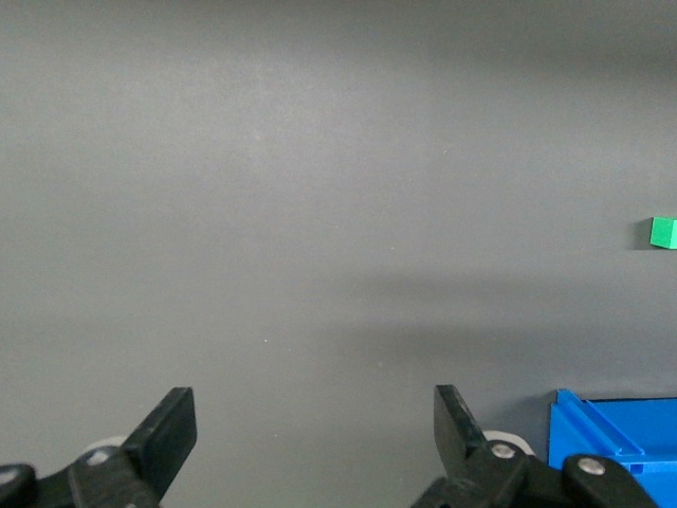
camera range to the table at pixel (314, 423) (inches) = 22.8
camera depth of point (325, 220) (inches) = 20.8
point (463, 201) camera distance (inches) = 20.4
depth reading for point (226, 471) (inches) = 23.4
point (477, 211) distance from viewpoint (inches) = 20.5
